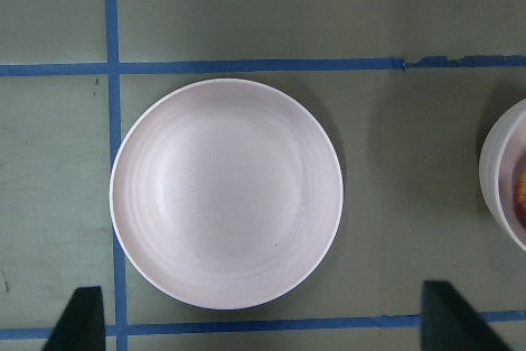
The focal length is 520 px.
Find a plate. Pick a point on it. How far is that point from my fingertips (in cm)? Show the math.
Where the fingertips would meet: at (257, 296), depth ~ 16.0 cm
Plate: at (228, 193), depth ~ 46.8 cm
Ahead = object depth - fingertip depth = 46.8 - 16.0 = 30.8 cm
Right of the fingertips ~ -0.4 cm
Down from the fingertips ~ 1.9 cm
Total distance = sqrt(ahead**2 + right**2 + down**2) = sqrt(30.8**2 + (-0.4)**2 + 1.9**2) = 30.9 cm
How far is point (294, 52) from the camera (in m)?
0.46
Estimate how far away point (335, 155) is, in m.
0.44
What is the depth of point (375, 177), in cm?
47.4
